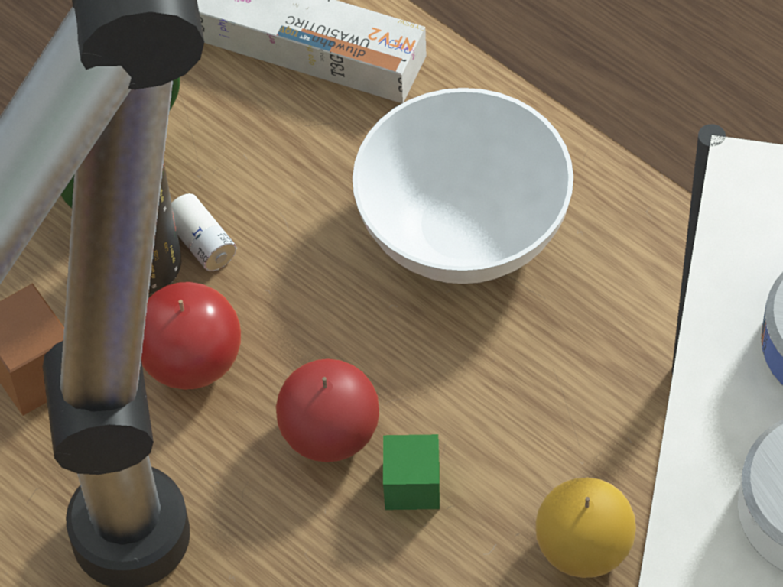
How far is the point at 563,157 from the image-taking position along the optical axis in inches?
70.26

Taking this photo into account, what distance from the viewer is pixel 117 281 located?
1416 millimetres

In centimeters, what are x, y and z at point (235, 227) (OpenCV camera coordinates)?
(-10.6, -4.5, 183.1)

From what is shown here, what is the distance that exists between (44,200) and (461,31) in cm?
181.1

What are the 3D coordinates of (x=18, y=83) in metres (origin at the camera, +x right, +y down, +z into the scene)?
(-0.421, -0.237, 3.029)

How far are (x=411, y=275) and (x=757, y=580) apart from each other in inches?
19.07

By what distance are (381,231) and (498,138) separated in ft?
0.351

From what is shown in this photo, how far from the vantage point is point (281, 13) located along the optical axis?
1.883 meters

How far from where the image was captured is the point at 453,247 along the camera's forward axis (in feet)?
5.945

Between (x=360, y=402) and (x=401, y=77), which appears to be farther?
(x=401, y=77)

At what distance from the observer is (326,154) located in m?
1.861

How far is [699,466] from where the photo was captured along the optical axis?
1.420 meters

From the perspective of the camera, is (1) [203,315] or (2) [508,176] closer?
(1) [203,315]

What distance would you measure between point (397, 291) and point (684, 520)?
17.32 inches

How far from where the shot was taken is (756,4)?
3055 mm

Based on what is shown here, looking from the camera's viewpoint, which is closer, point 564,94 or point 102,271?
point 102,271

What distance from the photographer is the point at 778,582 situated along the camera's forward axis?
138.3 cm
